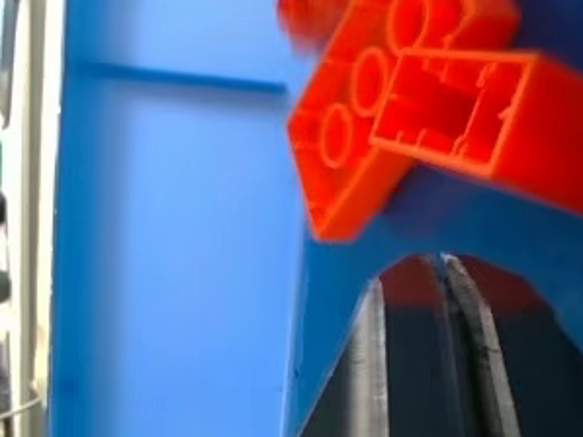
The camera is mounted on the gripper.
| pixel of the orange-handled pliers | Can't see any orange-handled pliers. |
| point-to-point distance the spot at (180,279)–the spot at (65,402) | 1.6 inches. |
